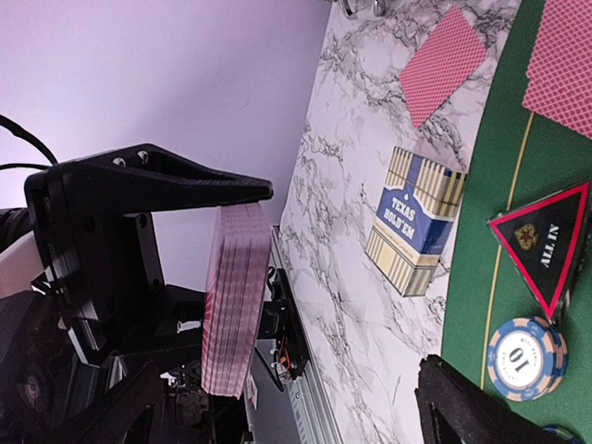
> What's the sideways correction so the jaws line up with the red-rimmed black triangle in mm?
right 113 mm
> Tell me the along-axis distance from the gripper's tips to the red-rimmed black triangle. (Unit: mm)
37 mm
